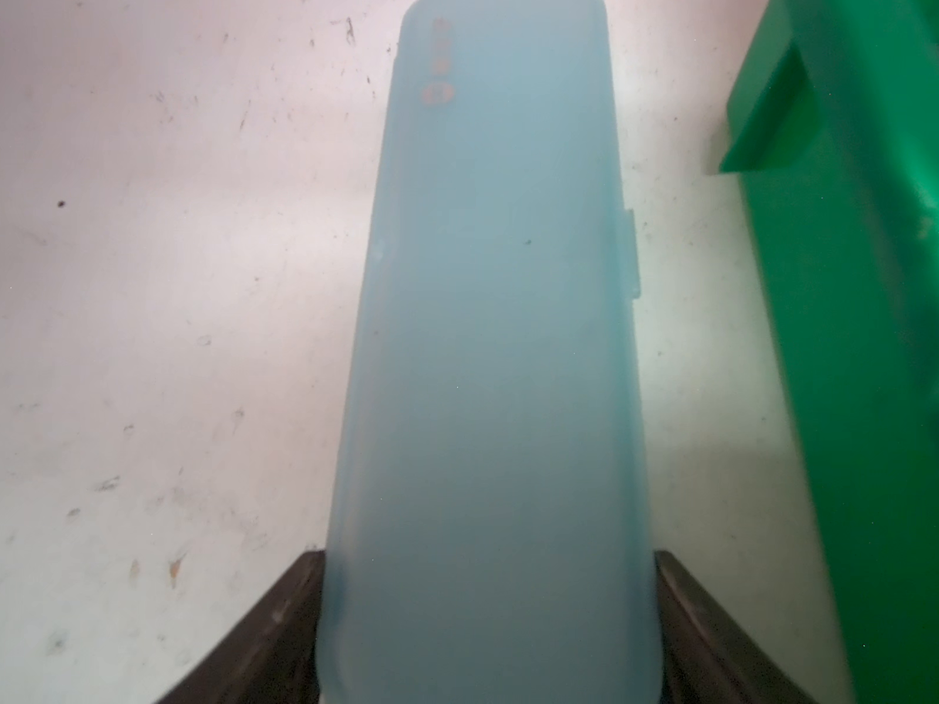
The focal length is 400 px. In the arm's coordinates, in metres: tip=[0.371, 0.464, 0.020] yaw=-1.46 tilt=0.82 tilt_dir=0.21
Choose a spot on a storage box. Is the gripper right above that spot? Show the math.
Storage box: at (900, 274)
Spot straight below the gripper: (504, 572)
Error right in the picture ≈ 0.067 m
Error up in the picture ≈ 0.047 m
Picture right, in the arm's axes = (cos(yaw), sin(yaw)) = (cos(-1.46), sin(-1.46)) = (0.111, -0.994)
Picture up, in the arm's axes = (-sin(yaw), cos(yaw)) = (0.994, 0.111)
Move = error right × picture right + error up × picture up = 0.067 × (0.111, -0.994) + 0.047 × (0.994, 0.111) = (0.054, -0.061) m
New position = tip + move = (0.371, 0.464) + (0.054, -0.061) = (0.425, 0.403) m
Length of the move = √(0.054² + (-0.061)²) = 0.081 m
Lined up (within 0.02 m)? 0.081 ≥ 0.02, so no
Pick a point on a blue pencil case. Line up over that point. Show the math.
Blue pencil case: at (485, 305)
Spot straight below the gripper: (504, 572)
Error right in the picture ≈ -0.006 m
Error up in the picture ≈ 0.068 m
Picture right, in the arm's axes = (cos(yaw), sin(yaw)) = (cos(-1.46), sin(-1.46)) = (0.111, -0.994)
Picture up, in the arm's axes = (-sin(yaw), cos(yaw)) = (0.994, 0.111)
Move = error right × picture right + error up × picture up = -0.006 × (0.111, -0.994) + 0.068 × (0.994, 0.111) = (0.067, 0.014) m
New position = tip + move = (0.371, 0.464) + (0.067, 0.014) = (0.438, 0.478) m
Length of the move = √(0.067² + 0.014²) = 0.068 m
Lined up before the move (within 0.02 m)? 0.068 ≥ 0.02, so no
